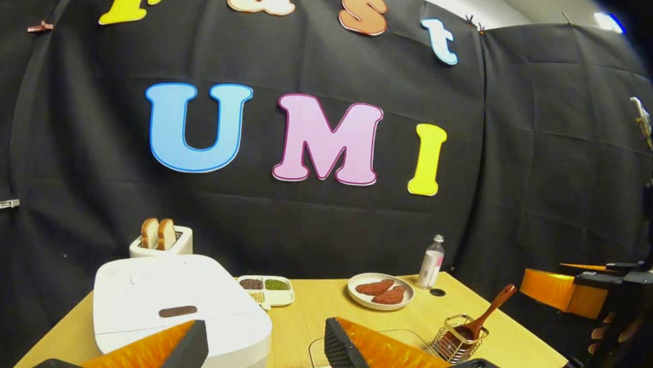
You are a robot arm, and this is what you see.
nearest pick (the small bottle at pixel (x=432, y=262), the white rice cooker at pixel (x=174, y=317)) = the white rice cooker
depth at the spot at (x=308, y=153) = 834 millimetres
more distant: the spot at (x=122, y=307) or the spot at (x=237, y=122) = the spot at (x=237, y=122)
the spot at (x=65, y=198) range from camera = 559 millimetres
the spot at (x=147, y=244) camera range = 523 millimetres
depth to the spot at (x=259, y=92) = 776 millimetres
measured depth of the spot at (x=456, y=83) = 983 millimetres
